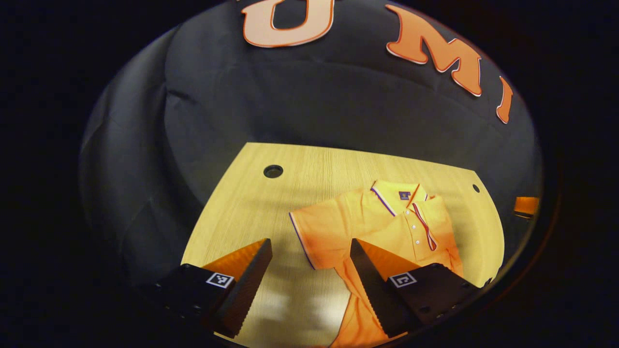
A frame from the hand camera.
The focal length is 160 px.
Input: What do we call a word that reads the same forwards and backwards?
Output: A word that reads the same both ways is called a palindrome.
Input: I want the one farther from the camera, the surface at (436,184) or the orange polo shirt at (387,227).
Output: surface at (436,184)
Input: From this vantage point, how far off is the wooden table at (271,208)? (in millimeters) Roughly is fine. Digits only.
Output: 334
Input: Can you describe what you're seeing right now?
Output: My two gripper fingers are over a light wooden table with an orange collared shirt lying on it, and behind it is a dark cloth backdrop with large orange letters.
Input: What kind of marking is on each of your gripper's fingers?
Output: A small square black-and-white marker
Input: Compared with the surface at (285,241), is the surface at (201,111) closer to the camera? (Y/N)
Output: N.
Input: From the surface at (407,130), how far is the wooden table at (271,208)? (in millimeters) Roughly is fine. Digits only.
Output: 513
